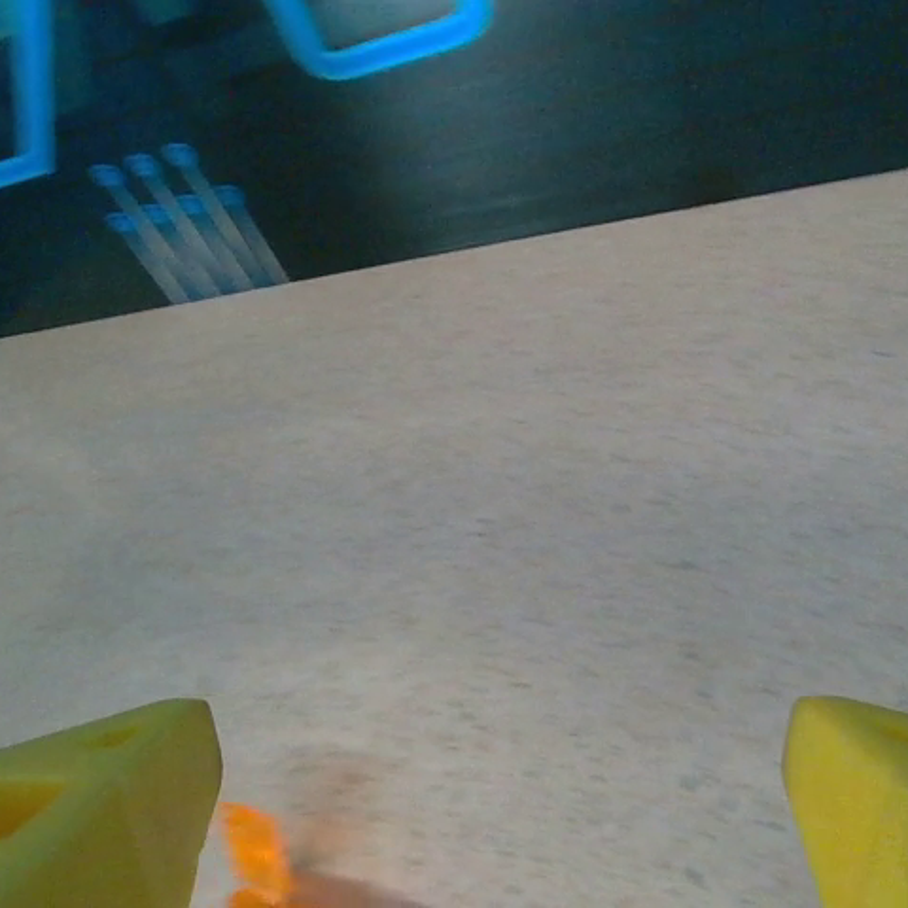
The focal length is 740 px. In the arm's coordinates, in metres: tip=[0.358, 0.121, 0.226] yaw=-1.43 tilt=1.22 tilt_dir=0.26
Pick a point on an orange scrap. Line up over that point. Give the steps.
Orange scrap: pixel (254, 855)
Going straight down, the gripper lands: below the image
Error right in the image: about -0.156 m
Error up in the image: about 0.041 m
Image right, in the arm's axes = (cos(yaw), sin(yaw)) = (cos(-1.43), sin(-1.43)) = (0.140, -0.990)
Image up, in the arm's axes = (-sin(yaw), cos(yaw)) = (0.990, 0.140)
Move = error right * image right + error up * image up = -0.156 * (0.140, -0.990) + 0.041 * (0.990, 0.140) = (0.019, 0.160) m
New position = tip + move = (0.358, 0.121) + (0.019, 0.160) = (0.377, 0.281) m
Distance to move = sqrt(0.019^2 + 0.160^2) = 0.161 m
Lined up already (within 0.02 m)? 0.161 >= 0.02, so no
